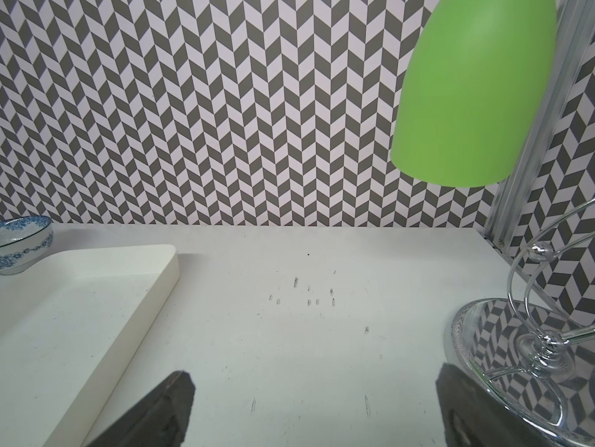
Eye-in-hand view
[request] Check whether pixel (392, 15) lies at a greater depth than pixel (215, 178).
[a] Yes
[b] No
[reply] [b] No
[request] Please give distance of pixel (392, 15) from pixel (215, 265).
[a] 93cm
[b] 421cm
[c] 198cm
[d] 44cm
[reply] [d] 44cm
[request] Identify the one closer to the camera: pixel (90, 241) or pixel (215, 265).
[a] pixel (215, 265)
[b] pixel (90, 241)
[reply] [a] pixel (215, 265)
[request] Is the distance from the camera to pixel (474, 406) smaller than the distance from the camera to pixel (171, 151)?
[a] No
[b] Yes
[reply] [b] Yes
[request] Please tell me the depth of pixel (388, 158) as seen from the camera.
[a] 85cm
[b] 161cm
[c] 45cm
[reply] [c] 45cm
[request] What distance separates pixel (215, 178) from pixel (90, 241)?
[a] 26cm
[b] 12cm
[reply] [a] 26cm
